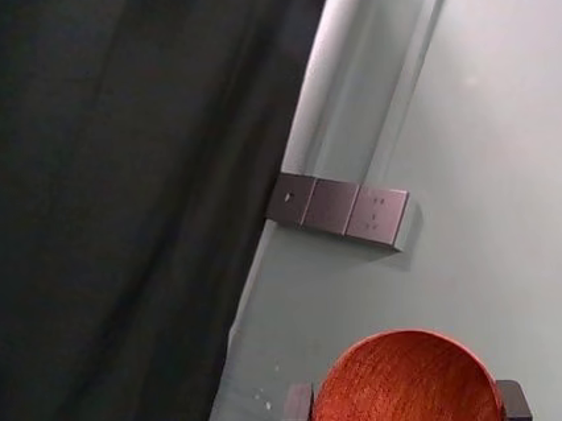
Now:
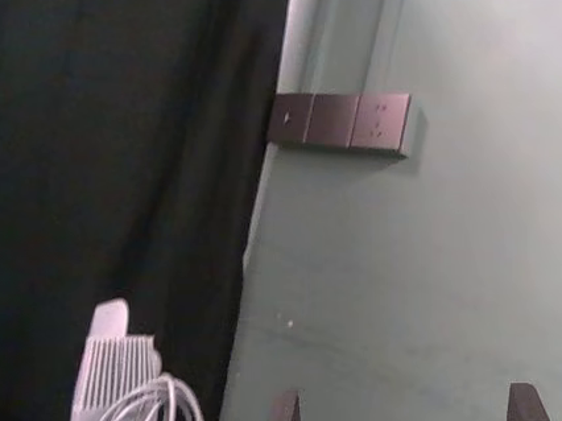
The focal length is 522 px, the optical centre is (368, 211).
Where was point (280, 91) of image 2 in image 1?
[284, 171]
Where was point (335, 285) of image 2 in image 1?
[317, 373]
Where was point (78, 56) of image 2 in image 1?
[92, 126]
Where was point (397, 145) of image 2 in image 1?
[392, 240]
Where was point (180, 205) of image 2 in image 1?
[172, 275]
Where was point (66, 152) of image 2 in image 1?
[67, 217]
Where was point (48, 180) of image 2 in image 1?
[45, 243]
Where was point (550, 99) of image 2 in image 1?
[544, 213]
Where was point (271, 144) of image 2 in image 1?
[269, 221]
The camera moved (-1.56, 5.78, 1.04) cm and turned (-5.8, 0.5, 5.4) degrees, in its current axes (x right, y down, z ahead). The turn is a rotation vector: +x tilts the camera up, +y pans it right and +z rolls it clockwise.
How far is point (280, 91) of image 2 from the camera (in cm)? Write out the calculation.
Same point in image 1: (284, 171)
Lens distortion: small
Without the rotation = (284, 171) rotated by (5.8, -0.5, -5.4) degrees = (272, 126)
Shift in y = 126 - 91 = 35 px
Pixels from centre = 126 - 211 = -85 px
Depth = (focal length · move down - pixels from centre · move ahead) / shift = (522 · 5.78 - (-85) · 1.04) / 35 = (3017.16 - (-88.4)) / 35 = 3105.56 / 35 = 88.7 cm
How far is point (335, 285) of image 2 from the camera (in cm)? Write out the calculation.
Same point in image 1: (317, 373)
Lens distortion: small
Without the rotation = (317, 373) rotated by (5.8, -0.5, -5.4) degrees = (326, 321)
Shift in y = 321 - 285 = 36 px
Pixels from centre = 321 - 211 = 110 px
Depth = (focal length · move down - pixels from centre · move ahead) / shift = (522 · 5.78 - 110 · 1.04) / 36 = (3017.16 - 114.4) / 36 = 2902.76 / 36 = 80.6 cm
